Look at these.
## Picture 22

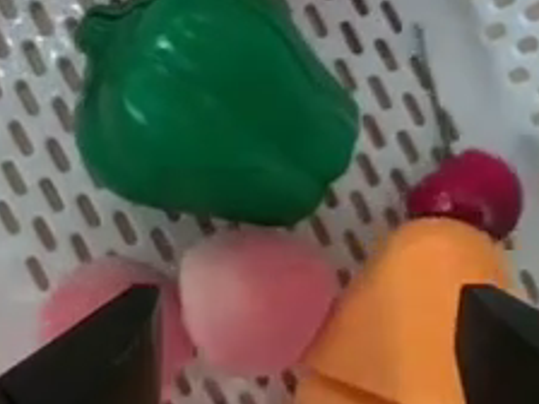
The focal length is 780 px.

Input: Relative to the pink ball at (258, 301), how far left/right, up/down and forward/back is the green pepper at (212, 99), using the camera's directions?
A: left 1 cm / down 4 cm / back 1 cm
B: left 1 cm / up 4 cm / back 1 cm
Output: B
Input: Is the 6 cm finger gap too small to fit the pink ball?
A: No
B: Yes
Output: A
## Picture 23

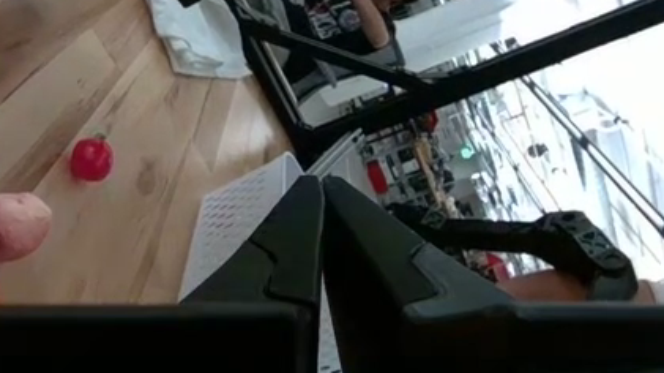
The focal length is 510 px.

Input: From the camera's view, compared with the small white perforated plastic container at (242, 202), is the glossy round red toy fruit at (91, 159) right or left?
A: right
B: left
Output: B
